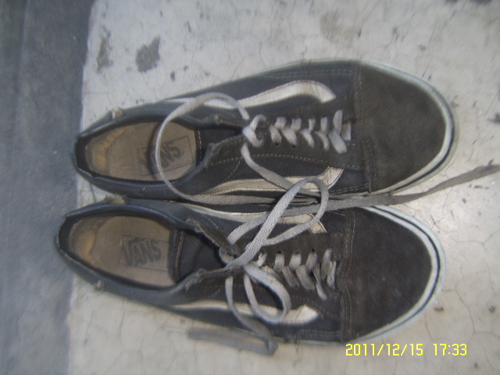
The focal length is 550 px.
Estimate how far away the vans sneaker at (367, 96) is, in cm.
40.2
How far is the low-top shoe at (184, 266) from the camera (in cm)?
40.1
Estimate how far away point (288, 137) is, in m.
0.352
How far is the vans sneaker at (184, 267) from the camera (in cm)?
40.1
